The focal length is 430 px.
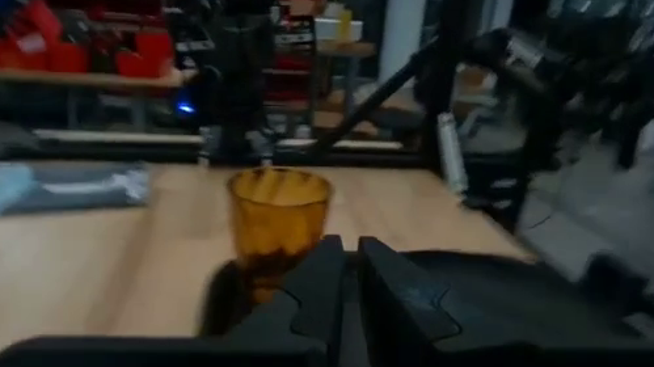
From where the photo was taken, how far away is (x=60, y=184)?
0.585 meters

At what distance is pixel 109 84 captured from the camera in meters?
1.974

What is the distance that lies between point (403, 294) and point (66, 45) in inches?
93.79

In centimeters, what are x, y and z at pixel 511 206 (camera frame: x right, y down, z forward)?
(36.8, 4.6, 85.1)

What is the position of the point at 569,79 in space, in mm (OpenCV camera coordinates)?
(447, -192, 788)

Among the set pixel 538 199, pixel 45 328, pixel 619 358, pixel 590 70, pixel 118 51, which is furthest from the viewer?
pixel 538 199

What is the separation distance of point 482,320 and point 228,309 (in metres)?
0.327

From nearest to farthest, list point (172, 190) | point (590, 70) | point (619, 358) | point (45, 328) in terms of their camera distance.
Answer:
point (619, 358), point (45, 328), point (172, 190), point (590, 70)

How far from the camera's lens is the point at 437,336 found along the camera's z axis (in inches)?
2.40

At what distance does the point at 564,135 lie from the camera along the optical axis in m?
0.838

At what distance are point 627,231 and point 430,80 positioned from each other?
107.49 inches

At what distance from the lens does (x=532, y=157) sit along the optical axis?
864mm

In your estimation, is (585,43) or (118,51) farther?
(118,51)

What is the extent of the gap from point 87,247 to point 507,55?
0.877 m

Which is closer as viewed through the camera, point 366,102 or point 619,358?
point 619,358

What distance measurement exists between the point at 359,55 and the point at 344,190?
1.787 m

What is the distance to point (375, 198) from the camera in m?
0.652

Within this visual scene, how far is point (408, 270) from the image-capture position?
0.276 feet

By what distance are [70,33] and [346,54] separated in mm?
1407

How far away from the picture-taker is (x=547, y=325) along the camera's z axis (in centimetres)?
37.1

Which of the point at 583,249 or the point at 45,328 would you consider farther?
the point at 583,249

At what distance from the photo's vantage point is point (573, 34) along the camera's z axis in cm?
79.0

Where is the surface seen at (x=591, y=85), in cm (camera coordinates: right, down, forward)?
(45.0, -16.6, 72.7)
